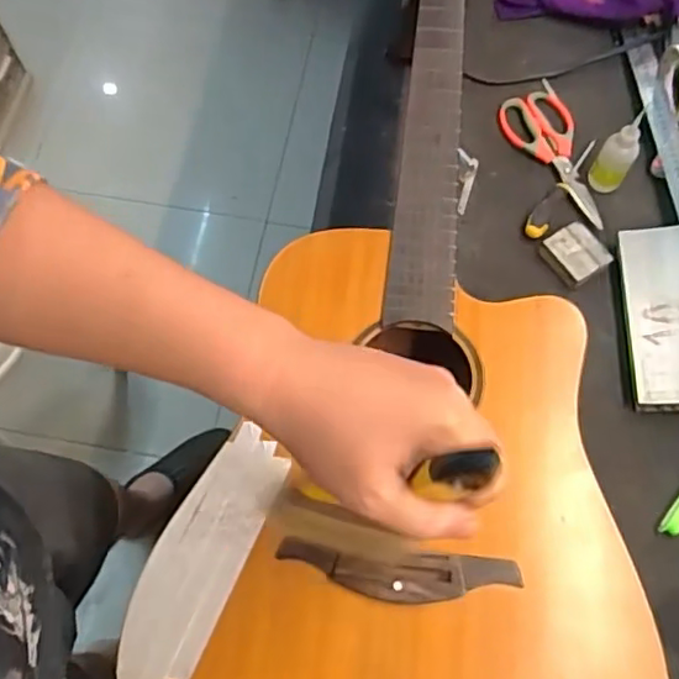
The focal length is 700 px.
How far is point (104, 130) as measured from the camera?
7.596 ft

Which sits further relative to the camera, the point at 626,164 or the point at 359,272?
the point at 626,164

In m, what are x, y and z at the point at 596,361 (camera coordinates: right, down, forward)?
(0.267, 0.022, 0.728)

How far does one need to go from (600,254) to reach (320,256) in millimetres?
318

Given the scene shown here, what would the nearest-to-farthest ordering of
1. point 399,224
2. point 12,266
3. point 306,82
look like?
1. point 12,266
2. point 399,224
3. point 306,82

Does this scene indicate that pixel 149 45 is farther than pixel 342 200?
Yes

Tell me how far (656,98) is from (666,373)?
37.8 centimetres

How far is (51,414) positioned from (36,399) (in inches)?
1.92

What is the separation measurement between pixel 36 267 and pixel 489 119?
642mm

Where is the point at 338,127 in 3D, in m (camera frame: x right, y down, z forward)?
(-0.001, -0.260, 0.859)

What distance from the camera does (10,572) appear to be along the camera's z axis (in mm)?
365

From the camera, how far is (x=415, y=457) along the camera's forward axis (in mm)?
355

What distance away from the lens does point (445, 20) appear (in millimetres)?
757

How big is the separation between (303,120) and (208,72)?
0.429 meters

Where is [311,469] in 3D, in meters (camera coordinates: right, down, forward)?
(-0.015, 0.068, 0.366)

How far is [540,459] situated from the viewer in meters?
0.565

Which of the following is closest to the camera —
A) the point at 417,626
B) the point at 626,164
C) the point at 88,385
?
the point at 417,626

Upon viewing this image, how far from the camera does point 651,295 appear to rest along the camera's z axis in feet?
2.382

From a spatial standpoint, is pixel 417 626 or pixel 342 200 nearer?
pixel 417 626

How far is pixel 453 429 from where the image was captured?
348mm

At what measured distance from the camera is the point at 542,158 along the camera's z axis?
32.57 inches

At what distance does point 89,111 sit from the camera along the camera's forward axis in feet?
7.613

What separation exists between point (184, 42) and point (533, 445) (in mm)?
1963
